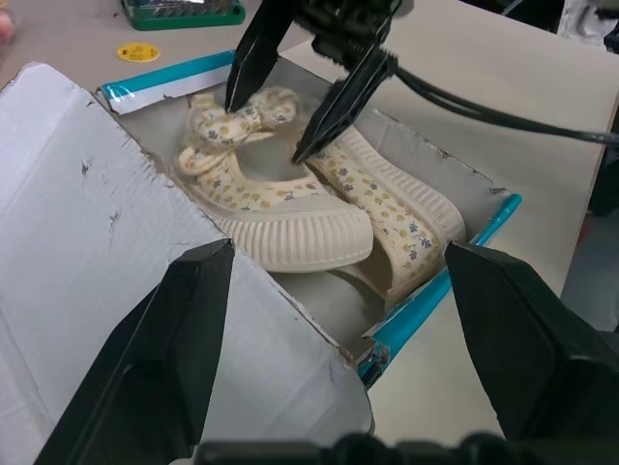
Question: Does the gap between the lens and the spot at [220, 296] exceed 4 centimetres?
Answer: Yes.

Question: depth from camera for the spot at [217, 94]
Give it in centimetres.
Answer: 25.5 centimetres from the camera.

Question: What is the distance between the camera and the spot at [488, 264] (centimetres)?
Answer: About 8.1 centimetres from the camera.

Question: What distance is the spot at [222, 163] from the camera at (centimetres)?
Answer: The depth is 22.0 centimetres.

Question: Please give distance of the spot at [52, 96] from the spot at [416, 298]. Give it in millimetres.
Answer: Around 218 millimetres, point to point.

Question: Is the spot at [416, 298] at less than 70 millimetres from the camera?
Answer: No.

